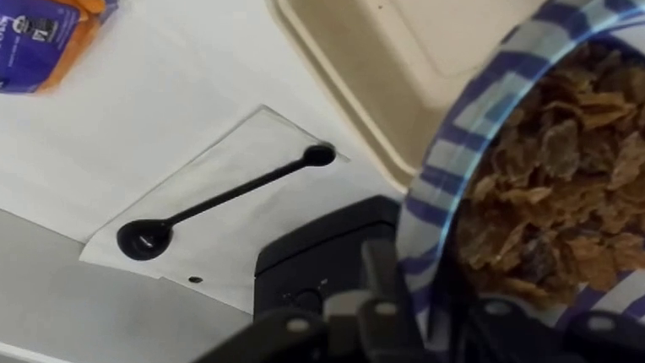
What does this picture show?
A gripper is at a blue-and-white bowl of brown flakes above a white surface, with a black double-ended scoop lying on a napkin nearby.
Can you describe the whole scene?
A blue-and-white patterned bowl of brown flakes fills the right side of the view, with dark gripper parts along the bottom edge. On the white surface to the left, a black scoop with a round end at each side rests on a white napkin, with a small dark piece near it. A beige tray is at the top, and part of a purple and orange package shows in the upper left corner.
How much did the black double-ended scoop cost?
I can't tell what the scoop cost from the photo.
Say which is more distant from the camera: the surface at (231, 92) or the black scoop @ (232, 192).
black scoop @ (232, 192)
